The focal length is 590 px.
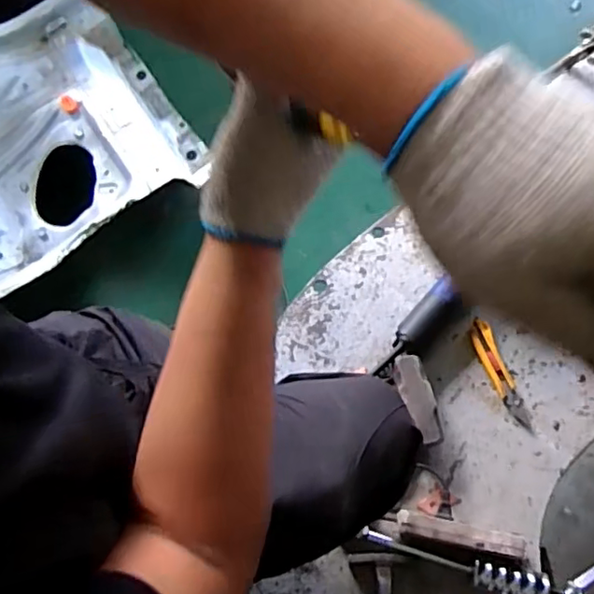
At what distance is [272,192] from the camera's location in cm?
35.9

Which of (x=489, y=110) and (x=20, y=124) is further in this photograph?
(x=20, y=124)

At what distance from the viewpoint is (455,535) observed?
799 millimetres

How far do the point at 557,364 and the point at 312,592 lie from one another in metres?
0.512

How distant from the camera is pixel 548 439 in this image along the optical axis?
89.1 centimetres

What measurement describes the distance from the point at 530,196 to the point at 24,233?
59.27 inches

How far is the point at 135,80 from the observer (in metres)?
1.742

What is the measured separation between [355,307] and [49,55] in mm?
1235

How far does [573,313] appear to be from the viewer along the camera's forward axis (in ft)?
0.637

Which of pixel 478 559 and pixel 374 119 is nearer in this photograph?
pixel 374 119

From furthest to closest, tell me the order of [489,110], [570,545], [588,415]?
[570,545] → [588,415] → [489,110]

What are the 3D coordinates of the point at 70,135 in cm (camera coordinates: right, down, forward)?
(-57.0, -40.5, 147.2)

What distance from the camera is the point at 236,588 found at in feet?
1.261

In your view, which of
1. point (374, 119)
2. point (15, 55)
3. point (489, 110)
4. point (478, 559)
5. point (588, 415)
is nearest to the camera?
point (489, 110)

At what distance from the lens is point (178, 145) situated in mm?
1692

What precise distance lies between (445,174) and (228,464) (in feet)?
0.820

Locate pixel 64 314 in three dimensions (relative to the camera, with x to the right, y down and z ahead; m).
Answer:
(-0.290, 0.022, 0.731)

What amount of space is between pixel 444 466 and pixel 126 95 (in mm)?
1194

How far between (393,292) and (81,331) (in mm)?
531

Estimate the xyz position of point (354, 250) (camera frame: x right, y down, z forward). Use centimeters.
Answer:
(10.1, -8.1, 102.9)

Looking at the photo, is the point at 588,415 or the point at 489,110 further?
the point at 588,415

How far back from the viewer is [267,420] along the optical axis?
1.223 feet

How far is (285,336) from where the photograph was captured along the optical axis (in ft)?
3.207
